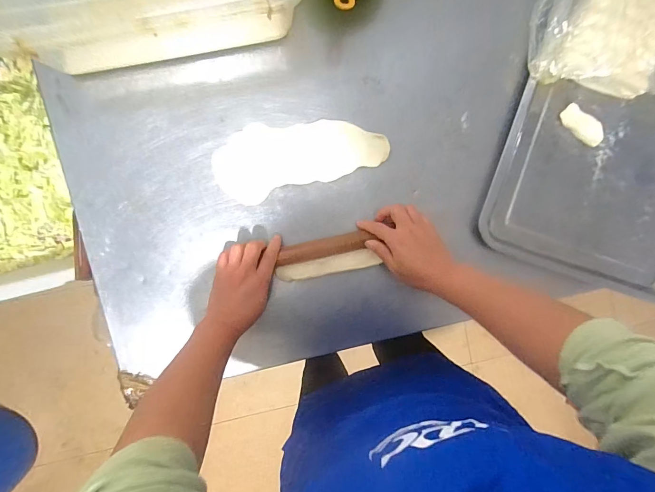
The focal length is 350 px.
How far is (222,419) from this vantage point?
1.226m

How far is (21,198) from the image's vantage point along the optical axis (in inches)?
26.37

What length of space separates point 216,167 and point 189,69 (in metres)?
0.141

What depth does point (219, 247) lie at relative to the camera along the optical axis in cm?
51.8

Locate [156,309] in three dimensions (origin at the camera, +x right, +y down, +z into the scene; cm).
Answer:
(-25.3, 9.4, 51.2)

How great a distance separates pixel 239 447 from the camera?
1.233 meters

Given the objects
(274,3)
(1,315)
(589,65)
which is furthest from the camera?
(1,315)

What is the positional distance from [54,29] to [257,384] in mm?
1198

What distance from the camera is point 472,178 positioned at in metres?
0.535

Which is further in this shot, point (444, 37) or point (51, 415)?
point (51, 415)

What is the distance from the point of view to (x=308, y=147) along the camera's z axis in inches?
20.03

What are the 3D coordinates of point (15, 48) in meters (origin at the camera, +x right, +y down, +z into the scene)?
(-0.326, -0.206, 0.363)

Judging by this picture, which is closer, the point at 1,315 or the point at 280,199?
the point at 280,199

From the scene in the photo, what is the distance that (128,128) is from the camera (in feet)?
1.621

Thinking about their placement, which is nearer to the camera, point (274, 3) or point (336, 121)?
point (274, 3)

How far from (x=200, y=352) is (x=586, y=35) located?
634 mm

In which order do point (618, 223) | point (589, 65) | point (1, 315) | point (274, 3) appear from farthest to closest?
point (1, 315)
point (618, 223)
point (589, 65)
point (274, 3)

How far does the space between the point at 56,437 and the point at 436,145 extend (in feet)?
5.344

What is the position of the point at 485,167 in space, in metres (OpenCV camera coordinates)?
(0.243, -0.121, 0.533)

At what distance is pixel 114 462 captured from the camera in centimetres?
25.7

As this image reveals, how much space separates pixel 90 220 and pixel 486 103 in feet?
1.988

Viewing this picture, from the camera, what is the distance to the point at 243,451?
4.052 feet

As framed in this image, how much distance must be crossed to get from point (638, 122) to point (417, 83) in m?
0.350
